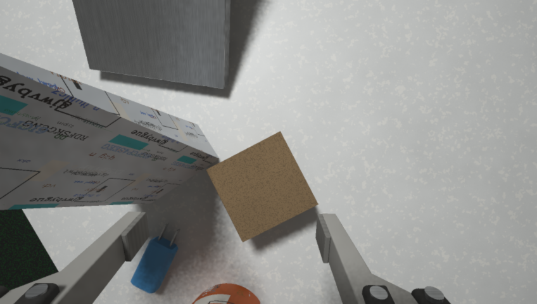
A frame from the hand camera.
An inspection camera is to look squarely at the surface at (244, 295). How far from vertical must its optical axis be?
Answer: About 82°
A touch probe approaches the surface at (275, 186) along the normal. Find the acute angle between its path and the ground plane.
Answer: About 90°
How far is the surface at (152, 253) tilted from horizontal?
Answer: About 0°
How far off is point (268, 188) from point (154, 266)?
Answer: About 134 mm
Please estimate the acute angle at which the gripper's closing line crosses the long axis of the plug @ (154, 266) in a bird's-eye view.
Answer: About 65°
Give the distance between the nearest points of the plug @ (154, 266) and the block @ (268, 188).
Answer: About 59 mm
